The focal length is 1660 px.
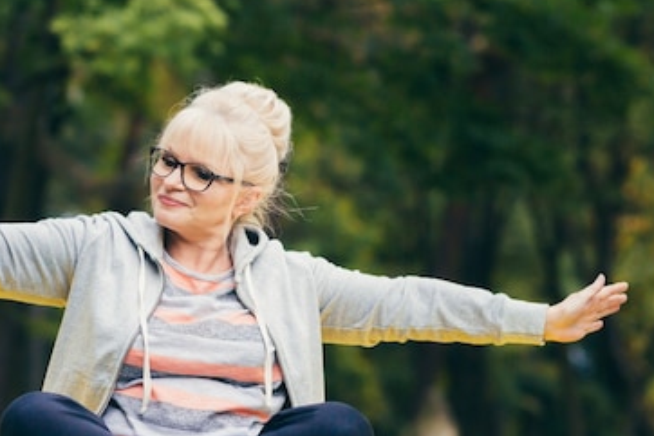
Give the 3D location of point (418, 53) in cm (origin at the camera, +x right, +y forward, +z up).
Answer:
(94, 1714, 169)

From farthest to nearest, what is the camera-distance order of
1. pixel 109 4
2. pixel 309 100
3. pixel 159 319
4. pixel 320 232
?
pixel 320 232 > pixel 309 100 > pixel 109 4 > pixel 159 319

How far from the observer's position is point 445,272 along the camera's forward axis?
19858 millimetres

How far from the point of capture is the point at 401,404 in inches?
1172

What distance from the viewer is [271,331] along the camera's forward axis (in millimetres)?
4570

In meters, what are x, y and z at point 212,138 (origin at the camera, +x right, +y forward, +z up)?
(-0.33, 4.69, 0.23)

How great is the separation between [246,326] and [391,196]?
19.1 m

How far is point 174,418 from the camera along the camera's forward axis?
4411 millimetres

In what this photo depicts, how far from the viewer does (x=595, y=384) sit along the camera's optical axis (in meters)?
30.0

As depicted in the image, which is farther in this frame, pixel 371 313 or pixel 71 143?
pixel 71 143

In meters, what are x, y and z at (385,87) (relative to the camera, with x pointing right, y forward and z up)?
(0.60, 17.14, 1.34)

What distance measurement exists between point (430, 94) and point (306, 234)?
537 cm

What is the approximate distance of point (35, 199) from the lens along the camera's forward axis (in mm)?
17928

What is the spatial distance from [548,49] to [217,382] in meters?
12.4

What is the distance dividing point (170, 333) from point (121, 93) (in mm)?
13627

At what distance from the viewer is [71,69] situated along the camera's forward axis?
1582 centimetres

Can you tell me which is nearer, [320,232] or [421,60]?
[421,60]

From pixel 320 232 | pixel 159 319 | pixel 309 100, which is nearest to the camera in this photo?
pixel 159 319

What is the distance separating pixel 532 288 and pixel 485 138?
11805 mm

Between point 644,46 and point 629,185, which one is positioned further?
point 629,185

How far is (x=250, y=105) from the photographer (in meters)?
4.80

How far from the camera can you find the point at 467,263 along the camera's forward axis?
23743 mm

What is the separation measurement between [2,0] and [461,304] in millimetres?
12951
